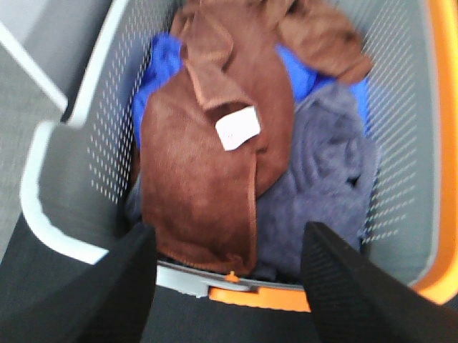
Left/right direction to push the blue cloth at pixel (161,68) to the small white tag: right.
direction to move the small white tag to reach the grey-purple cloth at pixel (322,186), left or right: right
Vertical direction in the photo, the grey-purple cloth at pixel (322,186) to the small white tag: up.
